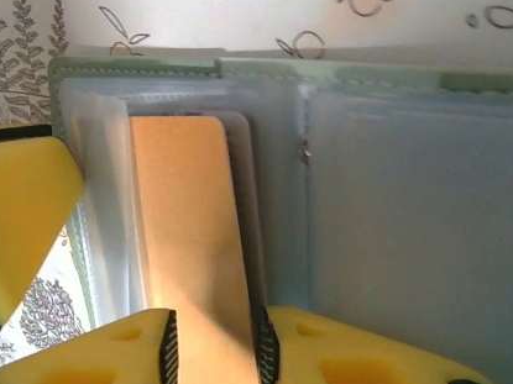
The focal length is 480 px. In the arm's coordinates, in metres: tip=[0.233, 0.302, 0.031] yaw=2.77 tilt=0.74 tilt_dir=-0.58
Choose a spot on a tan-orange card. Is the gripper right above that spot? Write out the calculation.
Tan-orange card: pixel (184, 209)
Spot straight below the gripper: (242, 311)
Error right in the picture ≈ -0.014 m
Error up in the picture ≈ 0.019 m
Picture right, in the arm's axes = (cos(yaw), sin(yaw)) = (cos(2.77), sin(2.77)) = (-0.932, 0.363)
Picture up, in the arm's axes = (-sin(yaw), cos(yaw)) = (-0.363, -0.932)
Move = error right × picture right + error up × picture up = -0.014 × (-0.932, 0.363) + 0.019 × (-0.363, -0.932) = (0.006, -0.023) m
New position = tip + move = (0.233, 0.302) + (0.006, -0.023) = (0.239, 0.279) m
Length of the move = √(0.006² + (-0.023)²) = 0.024 m
Lined up (within 0.02 m)? 0.024 ≥ 0.02, so no
